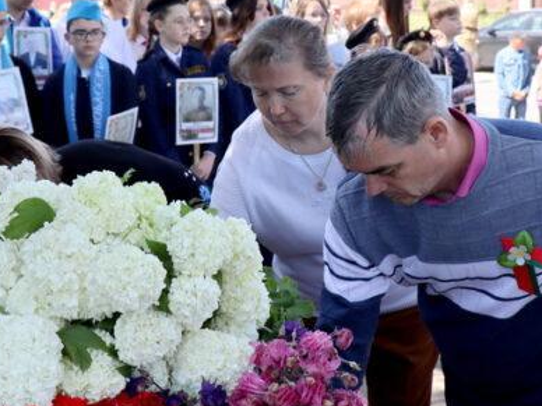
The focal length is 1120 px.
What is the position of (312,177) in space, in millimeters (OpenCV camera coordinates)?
(117, -71, 3175)

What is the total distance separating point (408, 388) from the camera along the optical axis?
3.37 m

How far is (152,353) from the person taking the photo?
2146mm

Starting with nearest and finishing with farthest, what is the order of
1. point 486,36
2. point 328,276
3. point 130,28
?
point 328,276 → point 130,28 → point 486,36

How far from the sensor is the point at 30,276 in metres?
2.13

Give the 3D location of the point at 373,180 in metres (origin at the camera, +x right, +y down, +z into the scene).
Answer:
(0.22, -0.05, 2.38)

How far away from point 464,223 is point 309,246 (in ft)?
2.67

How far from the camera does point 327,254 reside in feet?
8.68

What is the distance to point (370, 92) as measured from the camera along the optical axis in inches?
89.3

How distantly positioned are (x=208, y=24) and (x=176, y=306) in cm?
540

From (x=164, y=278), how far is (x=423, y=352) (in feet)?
4.63

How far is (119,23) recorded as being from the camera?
781 cm

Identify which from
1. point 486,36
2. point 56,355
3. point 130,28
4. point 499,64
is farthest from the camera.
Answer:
point 486,36

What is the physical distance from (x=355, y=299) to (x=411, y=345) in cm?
78

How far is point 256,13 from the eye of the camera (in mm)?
6543

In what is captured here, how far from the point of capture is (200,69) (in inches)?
241

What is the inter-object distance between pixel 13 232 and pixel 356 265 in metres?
0.82

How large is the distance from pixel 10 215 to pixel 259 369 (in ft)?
1.89

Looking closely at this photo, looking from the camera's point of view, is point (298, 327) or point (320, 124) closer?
point (298, 327)

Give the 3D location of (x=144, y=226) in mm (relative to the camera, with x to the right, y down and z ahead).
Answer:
(-253, 47, 2263)

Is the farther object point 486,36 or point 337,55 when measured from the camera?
point 486,36

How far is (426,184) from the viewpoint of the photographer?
2.38 metres

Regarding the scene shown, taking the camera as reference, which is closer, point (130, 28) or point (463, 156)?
point (463, 156)
